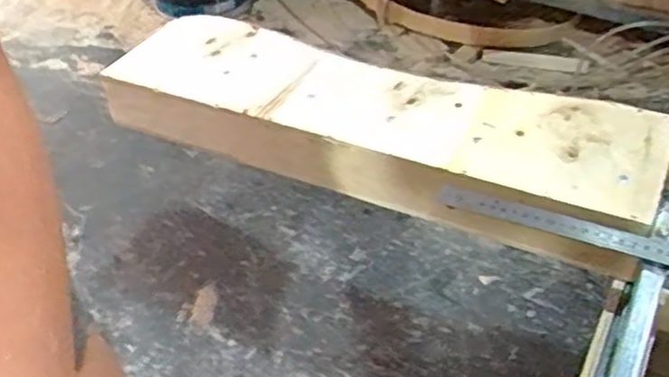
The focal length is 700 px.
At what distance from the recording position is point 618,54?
4.529ft

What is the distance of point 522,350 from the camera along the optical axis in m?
0.97

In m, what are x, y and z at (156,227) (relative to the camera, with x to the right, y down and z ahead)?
(-0.300, 0.065, 1.187)

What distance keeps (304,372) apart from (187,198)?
423 mm

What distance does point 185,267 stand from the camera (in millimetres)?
1120

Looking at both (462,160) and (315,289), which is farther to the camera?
(315,289)

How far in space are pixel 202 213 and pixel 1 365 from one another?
0.99 m

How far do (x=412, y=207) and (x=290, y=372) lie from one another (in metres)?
0.40

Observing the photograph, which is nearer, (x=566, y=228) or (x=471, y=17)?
(x=566, y=228)

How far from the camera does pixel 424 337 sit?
100.0 cm

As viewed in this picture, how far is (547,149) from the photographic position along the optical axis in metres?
0.66

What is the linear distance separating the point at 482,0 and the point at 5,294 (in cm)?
133.4

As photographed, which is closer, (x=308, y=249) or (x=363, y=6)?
(x=308, y=249)

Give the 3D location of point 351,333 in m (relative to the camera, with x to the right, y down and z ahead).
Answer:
(0.024, 0.210, 1.015)

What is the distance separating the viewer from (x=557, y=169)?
2.079 feet

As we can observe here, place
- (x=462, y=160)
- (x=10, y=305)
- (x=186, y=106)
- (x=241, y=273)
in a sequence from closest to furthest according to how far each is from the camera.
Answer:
(x=10, y=305), (x=462, y=160), (x=186, y=106), (x=241, y=273)

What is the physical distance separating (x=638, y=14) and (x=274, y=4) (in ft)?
2.92

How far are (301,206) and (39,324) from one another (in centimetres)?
97.1

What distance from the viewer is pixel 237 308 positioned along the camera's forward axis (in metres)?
1.06

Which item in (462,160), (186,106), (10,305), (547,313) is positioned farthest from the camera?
(547,313)

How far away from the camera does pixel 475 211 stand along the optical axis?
0.62 m

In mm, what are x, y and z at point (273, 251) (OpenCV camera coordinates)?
(-100, 103, 1149)

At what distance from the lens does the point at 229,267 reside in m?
1.12
